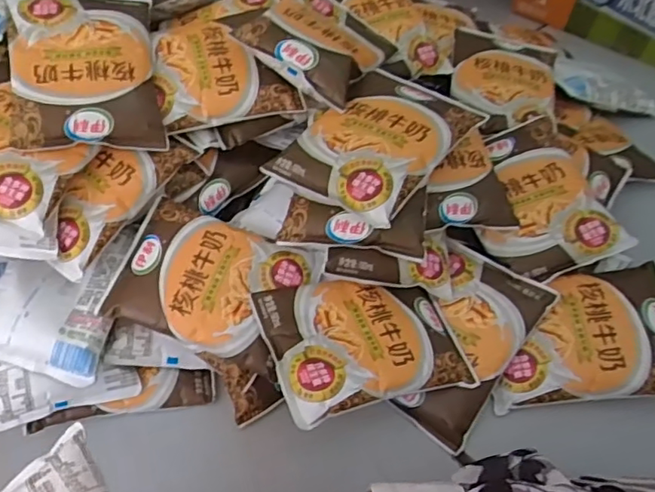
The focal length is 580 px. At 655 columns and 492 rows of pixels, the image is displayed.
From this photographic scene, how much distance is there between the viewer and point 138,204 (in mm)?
396

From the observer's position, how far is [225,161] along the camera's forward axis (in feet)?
1.487

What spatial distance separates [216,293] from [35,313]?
0.119 meters

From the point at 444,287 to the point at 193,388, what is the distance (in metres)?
0.195

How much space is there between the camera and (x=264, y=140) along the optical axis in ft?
1.603

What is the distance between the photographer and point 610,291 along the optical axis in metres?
0.409

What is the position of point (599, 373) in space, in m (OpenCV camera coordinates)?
(0.177, 0.083, 0.386)

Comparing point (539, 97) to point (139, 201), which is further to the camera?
point (539, 97)

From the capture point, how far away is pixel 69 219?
381 millimetres

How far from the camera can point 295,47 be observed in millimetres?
412

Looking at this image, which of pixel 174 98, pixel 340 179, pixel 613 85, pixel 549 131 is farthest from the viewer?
pixel 613 85

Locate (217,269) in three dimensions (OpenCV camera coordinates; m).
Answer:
(-0.075, 0.016, 0.391)

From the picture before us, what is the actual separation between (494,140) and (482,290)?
138mm

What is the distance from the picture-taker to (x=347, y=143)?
1.274 feet

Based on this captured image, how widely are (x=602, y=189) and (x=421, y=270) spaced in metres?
0.183

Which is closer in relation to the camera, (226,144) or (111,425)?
(111,425)

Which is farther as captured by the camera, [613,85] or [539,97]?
[613,85]

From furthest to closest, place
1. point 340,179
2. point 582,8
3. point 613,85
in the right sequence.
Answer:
point 582,8 > point 613,85 > point 340,179

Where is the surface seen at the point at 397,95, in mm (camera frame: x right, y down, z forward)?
(51, -109, 424)

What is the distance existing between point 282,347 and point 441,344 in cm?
10.8

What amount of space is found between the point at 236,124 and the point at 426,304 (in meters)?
0.194

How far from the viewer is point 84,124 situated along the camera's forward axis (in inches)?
14.69

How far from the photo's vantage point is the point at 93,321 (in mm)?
378
